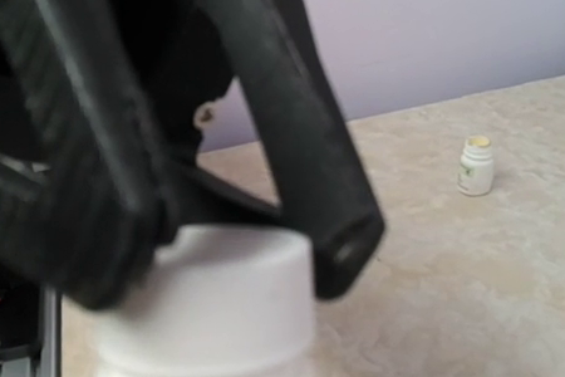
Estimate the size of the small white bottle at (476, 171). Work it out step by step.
Physical span: about 5.3 cm
Endpoints: (473, 195), (482, 136)
Apparent span = sqrt((482 - 473)^2 + (195 - 136)^2) = 60 px
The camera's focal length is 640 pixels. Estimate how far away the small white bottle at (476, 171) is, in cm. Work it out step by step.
Distance = focal length * physical span / apparent span = 640 * 5.3 / 60 = 56.5 cm
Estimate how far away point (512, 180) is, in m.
0.561
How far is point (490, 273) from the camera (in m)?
0.456
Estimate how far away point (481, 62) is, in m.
0.785
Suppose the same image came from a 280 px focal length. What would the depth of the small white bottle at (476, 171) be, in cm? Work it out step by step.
Distance = focal length * physical span / apparent span = 280 * 5.3 / 60 = 24.7 cm
